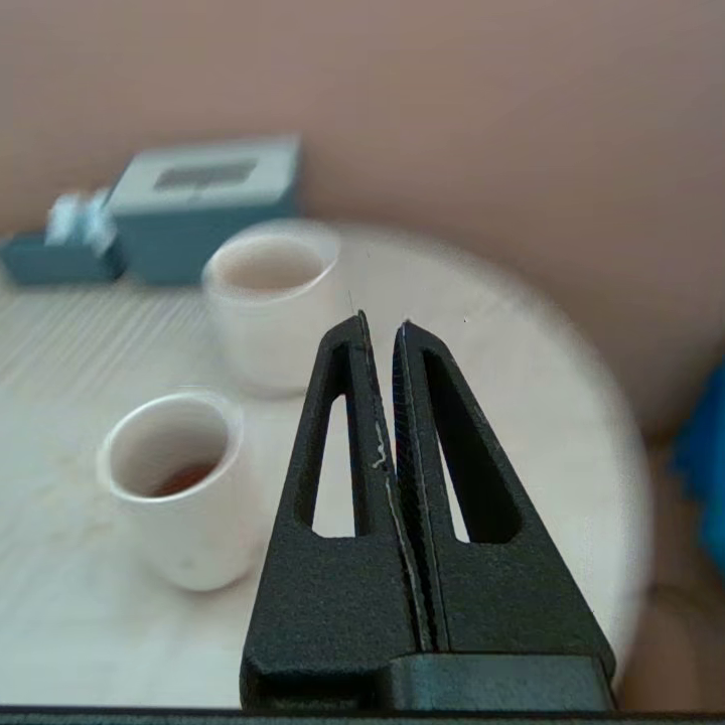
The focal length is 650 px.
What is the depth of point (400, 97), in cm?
60.4
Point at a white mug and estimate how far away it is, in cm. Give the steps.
Pixel: (270, 275)
Opposite edges: (265, 223), (292, 392)
Size in the image = √((292 − 265)² + (392 − 223)²) = 171 px
Physical size ≈ 13.4 cm
Depth = focal length × physical size / size in the image = 650 × 13.4 / 171 = 50.9 cm
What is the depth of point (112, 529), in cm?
42.7
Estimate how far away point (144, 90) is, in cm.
62.6
